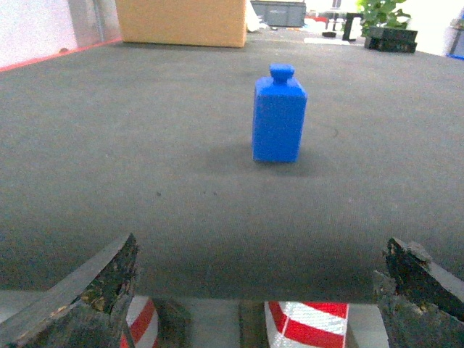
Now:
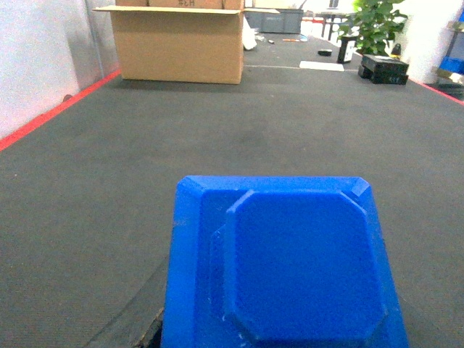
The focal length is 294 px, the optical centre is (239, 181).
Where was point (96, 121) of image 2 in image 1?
[93, 63]
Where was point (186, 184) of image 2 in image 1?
moved
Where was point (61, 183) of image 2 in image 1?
[49, 94]
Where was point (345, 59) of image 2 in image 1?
[350, 37]
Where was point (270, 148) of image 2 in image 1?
hidden
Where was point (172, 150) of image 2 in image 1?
[171, 79]
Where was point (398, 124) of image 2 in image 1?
[409, 73]
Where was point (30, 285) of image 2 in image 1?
[0, 150]
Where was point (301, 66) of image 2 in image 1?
[305, 40]
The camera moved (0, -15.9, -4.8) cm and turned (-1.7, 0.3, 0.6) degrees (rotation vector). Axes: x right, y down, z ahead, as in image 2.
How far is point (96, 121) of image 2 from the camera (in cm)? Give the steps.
In image 1: (93, 63)
Lens distortion: small
With the camera's turn undone = (93, 63) rotated by (1.7, -0.3, -0.6) degrees = (88, 54)
Disparity in y = 54 - 121 = -67 px
Pixels from centre = 54 - 181 = -127 px
Depth = (focal length * move down - pixels from centre * move ahead) / disparity = (294 * (-15.9) - (-127) * (-4.8)) / (-67) = (-4674.6 - 609.6) / (-67) = -5284.2 / (-67) = 78.9 cm
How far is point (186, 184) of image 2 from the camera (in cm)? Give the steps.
In image 1: it moved, so can't triangulate
Depth ~ 7.0 cm
